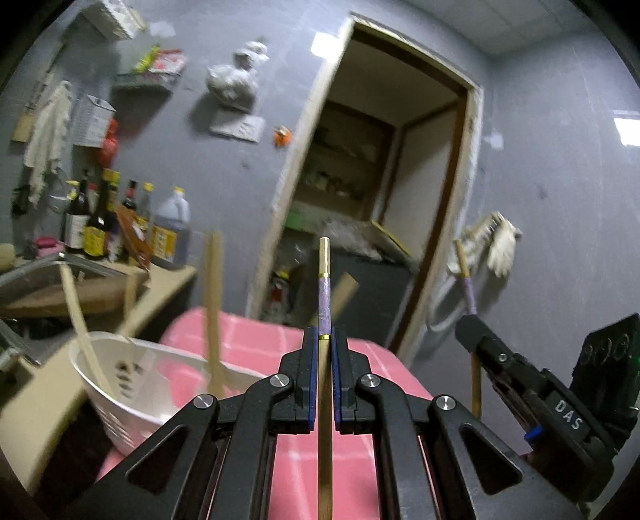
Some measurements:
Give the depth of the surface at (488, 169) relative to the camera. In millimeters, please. Looks like 898 mm.
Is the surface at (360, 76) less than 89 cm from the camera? No
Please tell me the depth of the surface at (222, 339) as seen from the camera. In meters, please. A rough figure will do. 0.41 m or so.
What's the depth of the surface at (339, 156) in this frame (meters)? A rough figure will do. 2.03 m from the camera.
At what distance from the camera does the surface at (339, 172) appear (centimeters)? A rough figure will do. Depth: 208 cm.
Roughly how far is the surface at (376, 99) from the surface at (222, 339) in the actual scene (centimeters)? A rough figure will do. Around 217 cm.
